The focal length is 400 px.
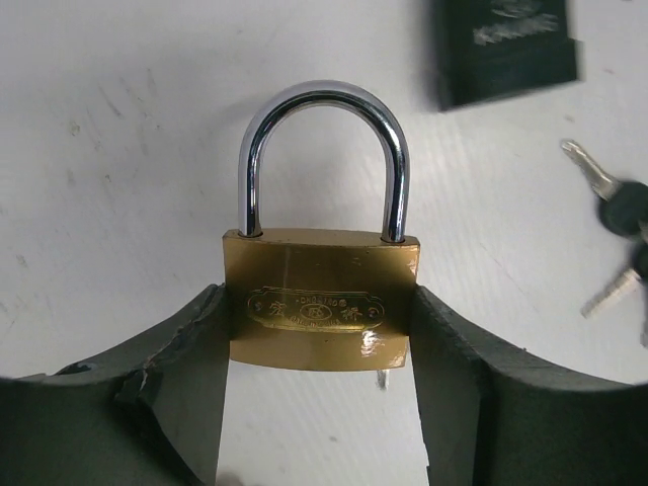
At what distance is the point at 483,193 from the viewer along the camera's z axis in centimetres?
19.6

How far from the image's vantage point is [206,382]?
0.339ft

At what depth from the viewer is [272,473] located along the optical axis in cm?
22.8

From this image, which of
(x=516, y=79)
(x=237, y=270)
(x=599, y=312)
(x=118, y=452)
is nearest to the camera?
(x=118, y=452)

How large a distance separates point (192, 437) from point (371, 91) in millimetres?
154

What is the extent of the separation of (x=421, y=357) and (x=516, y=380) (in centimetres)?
6.1

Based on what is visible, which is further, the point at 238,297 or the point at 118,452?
the point at 238,297

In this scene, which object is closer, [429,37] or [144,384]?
[144,384]

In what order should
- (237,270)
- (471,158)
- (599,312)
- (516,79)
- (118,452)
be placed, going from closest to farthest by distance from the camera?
(118,452)
(237,270)
(516,79)
(471,158)
(599,312)

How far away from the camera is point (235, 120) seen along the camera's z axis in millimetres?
179

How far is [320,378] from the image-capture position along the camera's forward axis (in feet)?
0.705

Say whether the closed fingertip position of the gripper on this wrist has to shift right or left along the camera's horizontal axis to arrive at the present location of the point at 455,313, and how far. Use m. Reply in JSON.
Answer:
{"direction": "right", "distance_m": 0.037}

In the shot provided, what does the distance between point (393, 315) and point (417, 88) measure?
0.353 ft

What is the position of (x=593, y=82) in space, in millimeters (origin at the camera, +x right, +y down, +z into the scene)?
(128, -78, 186)

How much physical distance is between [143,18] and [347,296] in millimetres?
145

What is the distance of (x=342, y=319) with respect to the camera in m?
0.136

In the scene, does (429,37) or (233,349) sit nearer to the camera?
(233,349)

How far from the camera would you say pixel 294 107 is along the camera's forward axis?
122mm

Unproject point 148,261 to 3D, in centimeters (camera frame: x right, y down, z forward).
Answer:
(-8.5, 0.7, 19.2)

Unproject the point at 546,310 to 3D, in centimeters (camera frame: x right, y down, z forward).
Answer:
(12.1, 3.5, 21.5)

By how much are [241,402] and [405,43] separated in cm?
19.7

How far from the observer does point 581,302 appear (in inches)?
8.48

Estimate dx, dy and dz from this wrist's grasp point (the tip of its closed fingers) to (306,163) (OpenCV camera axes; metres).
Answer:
(-0.009, -0.057, 0.036)

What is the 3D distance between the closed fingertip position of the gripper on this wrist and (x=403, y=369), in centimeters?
9.4

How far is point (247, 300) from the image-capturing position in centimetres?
13.7

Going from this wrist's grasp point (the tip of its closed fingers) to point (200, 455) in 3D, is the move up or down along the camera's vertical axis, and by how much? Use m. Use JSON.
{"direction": "down", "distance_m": 0.035}
